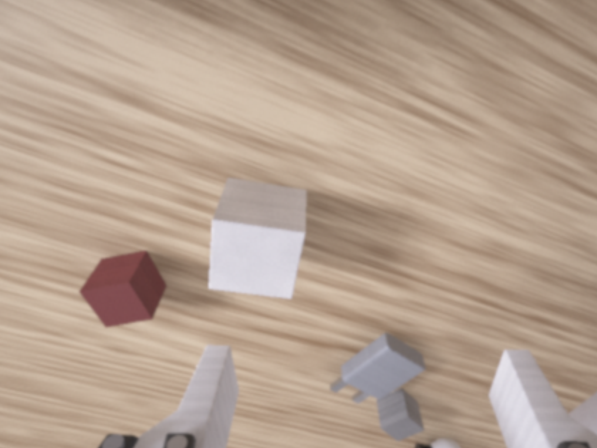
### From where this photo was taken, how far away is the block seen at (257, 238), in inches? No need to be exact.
The block seen at (257, 238) sits 7 inches from the camera.

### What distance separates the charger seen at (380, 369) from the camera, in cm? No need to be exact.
The distance from the camera to the charger seen at (380, 369) is 27 centimetres.

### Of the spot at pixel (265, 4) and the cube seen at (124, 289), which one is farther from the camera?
Between the spot at pixel (265, 4) and the cube seen at (124, 289), the one that lies farther from the camera is the cube seen at (124, 289).

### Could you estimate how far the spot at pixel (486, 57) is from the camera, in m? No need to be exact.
In camera coordinates, the spot at pixel (486, 57) has a depth of 0.17 metres.

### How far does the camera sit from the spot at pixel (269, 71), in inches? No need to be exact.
The spot at pixel (269, 71) sits 7 inches from the camera.

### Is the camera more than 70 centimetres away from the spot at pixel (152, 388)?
no

